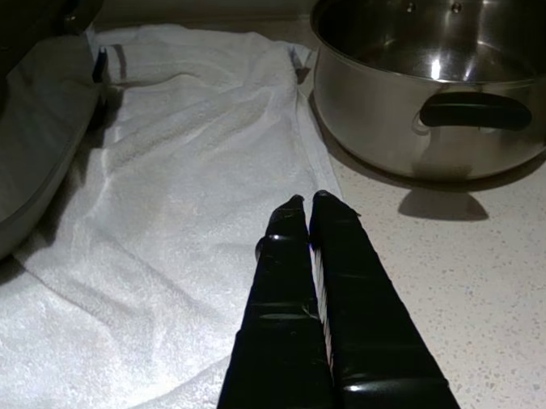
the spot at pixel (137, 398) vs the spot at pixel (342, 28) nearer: the spot at pixel (137, 398)
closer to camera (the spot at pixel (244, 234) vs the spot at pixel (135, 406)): the spot at pixel (135, 406)
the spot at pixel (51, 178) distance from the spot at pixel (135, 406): 7.8 in
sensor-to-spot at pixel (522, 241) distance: 17.3 in
